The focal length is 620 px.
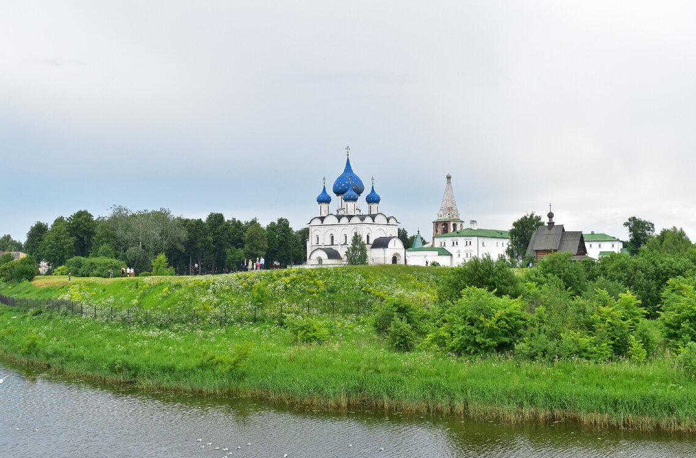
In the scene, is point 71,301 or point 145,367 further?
point 71,301

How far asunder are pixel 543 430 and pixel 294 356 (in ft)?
36.7

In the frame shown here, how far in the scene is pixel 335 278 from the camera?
164 ft

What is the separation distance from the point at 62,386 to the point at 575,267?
31.9 m

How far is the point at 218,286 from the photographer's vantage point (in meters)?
44.4

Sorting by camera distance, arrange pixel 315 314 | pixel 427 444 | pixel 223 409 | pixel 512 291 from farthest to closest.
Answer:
pixel 315 314 > pixel 512 291 > pixel 223 409 > pixel 427 444

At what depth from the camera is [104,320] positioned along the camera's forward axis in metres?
37.8

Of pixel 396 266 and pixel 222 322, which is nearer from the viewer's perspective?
pixel 222 322

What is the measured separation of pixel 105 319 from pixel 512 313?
25171 mm

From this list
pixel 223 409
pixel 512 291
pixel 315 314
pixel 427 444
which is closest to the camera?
pixel 427 444

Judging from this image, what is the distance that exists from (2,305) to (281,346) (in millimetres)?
30844

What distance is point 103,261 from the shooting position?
210ft

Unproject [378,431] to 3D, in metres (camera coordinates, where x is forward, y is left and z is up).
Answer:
(20.03, -0.99, -6.58)

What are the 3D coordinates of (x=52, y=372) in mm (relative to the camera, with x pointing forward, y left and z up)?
(30190, 14460, -7016)

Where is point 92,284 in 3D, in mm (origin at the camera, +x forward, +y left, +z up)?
(48606, 20188, -4356)

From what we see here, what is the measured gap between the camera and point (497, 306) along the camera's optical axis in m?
25.7

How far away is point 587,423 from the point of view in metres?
19.9

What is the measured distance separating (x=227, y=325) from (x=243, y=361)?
430 inches

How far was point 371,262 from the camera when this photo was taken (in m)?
79.5

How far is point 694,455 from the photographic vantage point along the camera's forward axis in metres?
17.3

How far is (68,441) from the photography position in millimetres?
19386

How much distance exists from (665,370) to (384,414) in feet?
33.3
